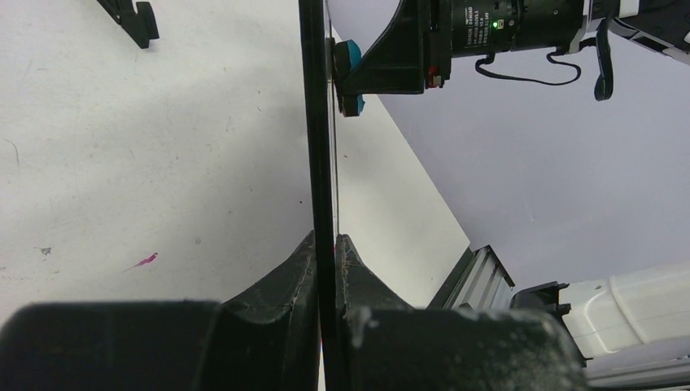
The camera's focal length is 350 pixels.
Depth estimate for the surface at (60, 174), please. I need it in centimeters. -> Approx. 23.3 centimeters
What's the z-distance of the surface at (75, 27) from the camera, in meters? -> Approx. 0.293 meters
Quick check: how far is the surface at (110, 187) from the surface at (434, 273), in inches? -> Approx. 16.3 inches
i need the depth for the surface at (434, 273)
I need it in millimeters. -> Approx. 511 millimeters
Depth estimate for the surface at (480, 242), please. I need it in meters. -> Approx. 0.684 meters
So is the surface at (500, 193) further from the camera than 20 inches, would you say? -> Yep
